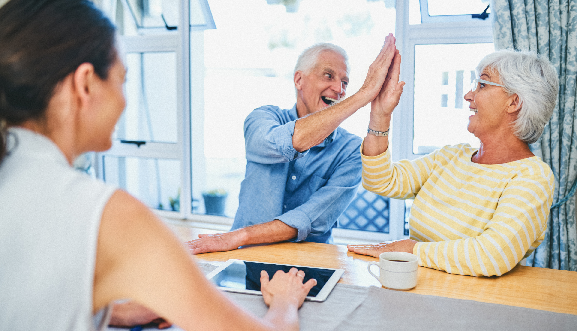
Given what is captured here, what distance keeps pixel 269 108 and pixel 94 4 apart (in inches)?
50.9

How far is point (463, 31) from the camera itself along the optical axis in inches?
96.0

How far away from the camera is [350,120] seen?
339cm

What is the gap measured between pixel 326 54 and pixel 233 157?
6.60ft

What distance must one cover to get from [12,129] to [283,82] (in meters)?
3.23

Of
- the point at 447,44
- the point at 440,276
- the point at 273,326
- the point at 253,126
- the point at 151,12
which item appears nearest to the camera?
the point at 273,326

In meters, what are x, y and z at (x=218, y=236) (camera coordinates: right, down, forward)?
(-0.24, 0.24, 1.37)

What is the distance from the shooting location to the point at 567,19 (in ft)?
6.66

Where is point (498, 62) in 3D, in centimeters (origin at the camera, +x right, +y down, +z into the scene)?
(73, -36, 139)

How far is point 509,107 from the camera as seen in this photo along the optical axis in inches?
54.2

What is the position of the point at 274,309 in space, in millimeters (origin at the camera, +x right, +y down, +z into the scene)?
(-29, 301, 839)

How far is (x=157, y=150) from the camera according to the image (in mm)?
3236

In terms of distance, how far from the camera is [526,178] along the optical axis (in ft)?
3.96

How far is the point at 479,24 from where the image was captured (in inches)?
94.7

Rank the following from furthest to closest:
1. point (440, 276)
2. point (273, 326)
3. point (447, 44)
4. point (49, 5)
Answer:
1. point (447, 44)
2. point (440, 276)
3. point (273, 326)
4. point (49, 5)

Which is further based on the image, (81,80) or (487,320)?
(487,320)

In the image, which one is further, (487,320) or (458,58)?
(458,58)

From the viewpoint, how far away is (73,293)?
1.49 ft

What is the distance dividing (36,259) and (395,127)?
7.88ft

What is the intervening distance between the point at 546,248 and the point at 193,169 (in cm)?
248

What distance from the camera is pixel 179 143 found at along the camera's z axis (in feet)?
10.4

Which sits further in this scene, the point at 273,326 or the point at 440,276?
the point at 440,276

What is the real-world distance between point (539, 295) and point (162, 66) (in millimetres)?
3032
